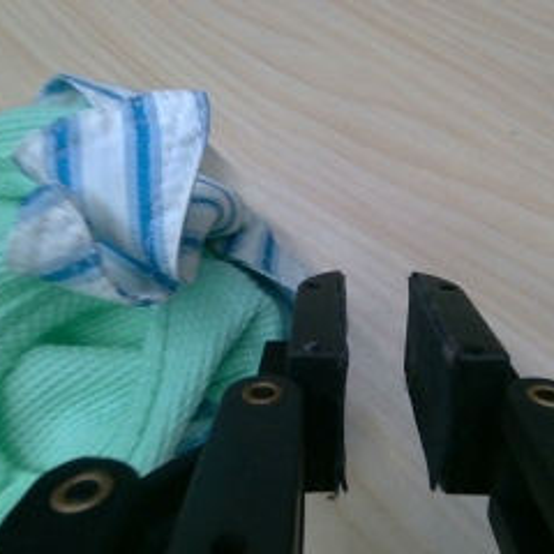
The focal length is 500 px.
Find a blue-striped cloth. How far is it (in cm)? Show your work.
Position in the image: (125, 213)
Opposite edges: (150, 304), (174, 91)
Apparent size = √((174 − 150)² + (304 − 91)²) = 214 px
True size ≈ 4.2 cm
Distance = focal length × true size / apparent size = 500 × 4.2 / 214 = 9.8 cm
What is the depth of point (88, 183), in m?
0.094
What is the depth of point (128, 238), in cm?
9.4
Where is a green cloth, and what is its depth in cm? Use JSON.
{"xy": [8, 375], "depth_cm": 12.2}
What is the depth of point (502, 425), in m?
0.072
